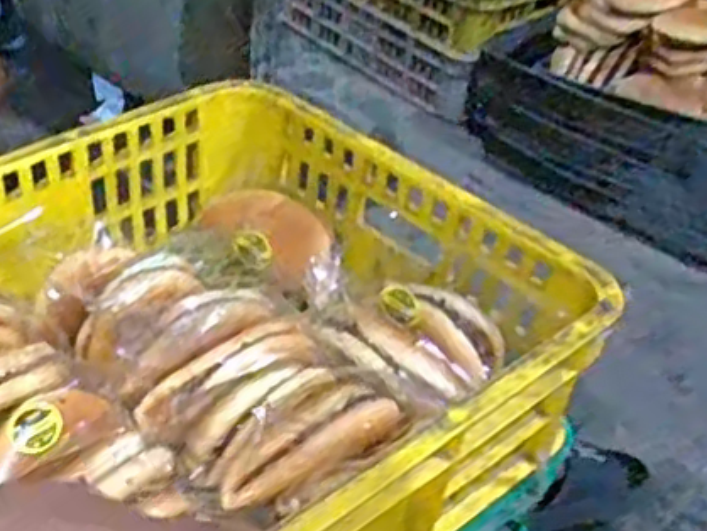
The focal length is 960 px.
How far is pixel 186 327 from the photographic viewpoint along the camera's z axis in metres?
0.690

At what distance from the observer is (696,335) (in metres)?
1.490

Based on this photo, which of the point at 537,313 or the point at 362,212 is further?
the point at 362,212

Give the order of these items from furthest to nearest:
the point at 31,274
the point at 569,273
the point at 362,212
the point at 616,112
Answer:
the point at 616,112 → the point at 362,212 → the point at 31,274 → the point at 569,273

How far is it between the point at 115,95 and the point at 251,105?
1162mm

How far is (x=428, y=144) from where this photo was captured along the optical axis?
2069 mm

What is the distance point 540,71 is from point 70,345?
1.357 m

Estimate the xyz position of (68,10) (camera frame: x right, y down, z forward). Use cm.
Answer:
(-56.0, -48.9, 192.2)

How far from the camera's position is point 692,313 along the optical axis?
4.868 feet

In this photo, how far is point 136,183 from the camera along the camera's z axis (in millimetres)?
843

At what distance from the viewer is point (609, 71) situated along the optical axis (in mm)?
1809

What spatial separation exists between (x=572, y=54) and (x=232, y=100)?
1.101 m

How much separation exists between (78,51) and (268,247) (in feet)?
4.245

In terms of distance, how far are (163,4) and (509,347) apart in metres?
1.327

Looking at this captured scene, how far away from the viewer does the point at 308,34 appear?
7.500 feet

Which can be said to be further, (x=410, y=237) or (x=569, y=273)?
(x=410, y=237)

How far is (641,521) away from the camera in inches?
46.07

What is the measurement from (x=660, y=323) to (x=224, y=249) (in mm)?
867

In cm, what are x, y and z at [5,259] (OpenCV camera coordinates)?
(-27.6, -0.5, 74.9)

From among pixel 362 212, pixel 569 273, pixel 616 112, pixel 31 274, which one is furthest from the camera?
pixel 616 112

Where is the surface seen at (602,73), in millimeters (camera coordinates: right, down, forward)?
(433, -328, 1821)

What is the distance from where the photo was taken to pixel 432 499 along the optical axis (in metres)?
0.594

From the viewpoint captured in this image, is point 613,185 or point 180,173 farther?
point 613,185
